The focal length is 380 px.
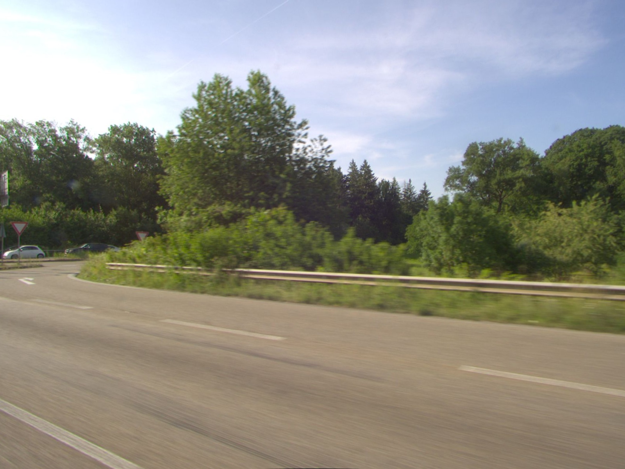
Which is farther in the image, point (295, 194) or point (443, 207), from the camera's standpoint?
point (443, 207)

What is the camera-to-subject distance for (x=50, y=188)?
243ft

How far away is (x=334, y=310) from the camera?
9488 millimetres

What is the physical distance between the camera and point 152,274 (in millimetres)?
15266

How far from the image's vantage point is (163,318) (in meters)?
8.17

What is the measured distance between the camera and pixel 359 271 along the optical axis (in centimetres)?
1197

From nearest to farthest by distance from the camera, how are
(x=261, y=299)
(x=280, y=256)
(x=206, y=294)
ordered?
1. (x=261, y=299)
2. (x=206, y=294)
3. (x=280, y=256)

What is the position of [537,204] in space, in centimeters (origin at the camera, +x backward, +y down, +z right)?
(-7665, -560, 4475)

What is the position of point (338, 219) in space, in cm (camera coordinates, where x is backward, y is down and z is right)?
(-2363, -91, 159)

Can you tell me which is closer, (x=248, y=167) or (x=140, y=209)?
(x=248, y=167)

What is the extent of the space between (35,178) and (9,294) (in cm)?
7209

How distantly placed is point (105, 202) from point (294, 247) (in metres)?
66.3

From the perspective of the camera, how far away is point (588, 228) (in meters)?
40.7

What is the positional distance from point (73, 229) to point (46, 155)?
19450mm

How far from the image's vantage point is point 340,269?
12.6 meters

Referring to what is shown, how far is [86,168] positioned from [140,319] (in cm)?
7396

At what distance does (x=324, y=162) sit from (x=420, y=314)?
51.3 ft

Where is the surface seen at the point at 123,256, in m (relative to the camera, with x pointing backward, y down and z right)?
(-17.66, 1.00, -8.72)

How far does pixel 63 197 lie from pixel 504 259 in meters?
71.3

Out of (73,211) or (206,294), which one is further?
(73,211)

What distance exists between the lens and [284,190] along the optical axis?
1924 cm

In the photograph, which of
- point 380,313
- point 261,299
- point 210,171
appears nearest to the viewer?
point 380,313

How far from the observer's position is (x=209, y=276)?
43.5ft
